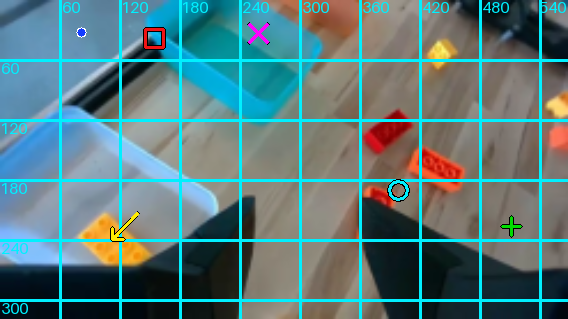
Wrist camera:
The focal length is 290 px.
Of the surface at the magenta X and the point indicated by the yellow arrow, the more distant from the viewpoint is the surface at the magenta X.
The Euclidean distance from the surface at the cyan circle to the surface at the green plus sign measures 163 millimetres.
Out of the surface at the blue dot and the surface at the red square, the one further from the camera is the surface at the blue dot.
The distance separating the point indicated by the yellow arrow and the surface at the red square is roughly 234 millimetres.
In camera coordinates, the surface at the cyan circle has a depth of 374 millimetres.
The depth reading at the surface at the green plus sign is 379 millimetres.
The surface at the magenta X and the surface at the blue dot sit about 1431 millimetres from each other.
